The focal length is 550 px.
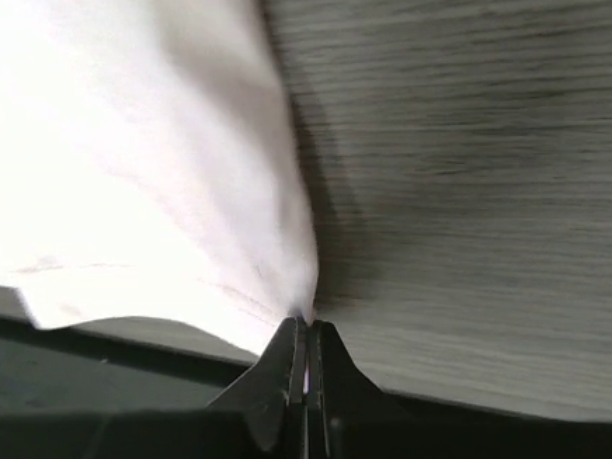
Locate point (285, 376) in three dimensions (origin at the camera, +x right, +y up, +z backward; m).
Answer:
(-0.004, -0.027, -0.098)

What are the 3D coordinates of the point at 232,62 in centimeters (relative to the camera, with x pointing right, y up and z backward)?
(-1.6, 3.7, -12.5)

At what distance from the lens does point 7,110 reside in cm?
16.9

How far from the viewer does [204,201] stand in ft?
0.502

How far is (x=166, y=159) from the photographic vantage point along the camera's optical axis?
151 mm

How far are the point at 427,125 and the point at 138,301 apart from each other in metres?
0.127

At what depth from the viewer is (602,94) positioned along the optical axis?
97mm

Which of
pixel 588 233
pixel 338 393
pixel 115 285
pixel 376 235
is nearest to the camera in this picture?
pixel 338 393

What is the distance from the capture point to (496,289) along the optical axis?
133mm

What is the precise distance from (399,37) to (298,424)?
73 mm

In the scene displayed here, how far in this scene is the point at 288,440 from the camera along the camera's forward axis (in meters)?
0.068

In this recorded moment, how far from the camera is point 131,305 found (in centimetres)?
20.0

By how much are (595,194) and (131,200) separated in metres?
0.126

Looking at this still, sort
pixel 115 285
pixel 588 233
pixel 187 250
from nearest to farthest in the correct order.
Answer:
pixel 588 233 → pixel 187 250 → pixel 115 285

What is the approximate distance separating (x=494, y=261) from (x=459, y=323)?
0.97 inches

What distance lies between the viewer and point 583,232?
114 mm

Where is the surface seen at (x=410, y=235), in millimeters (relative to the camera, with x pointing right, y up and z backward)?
(26, -2, -134)

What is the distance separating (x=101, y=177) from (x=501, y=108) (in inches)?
4.61

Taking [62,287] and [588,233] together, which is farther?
[62,287]

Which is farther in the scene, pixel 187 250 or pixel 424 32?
pixel 187 250

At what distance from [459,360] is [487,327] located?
1.7cm

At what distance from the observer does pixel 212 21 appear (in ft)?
0.395

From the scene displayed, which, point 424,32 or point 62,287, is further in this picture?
point 62,287
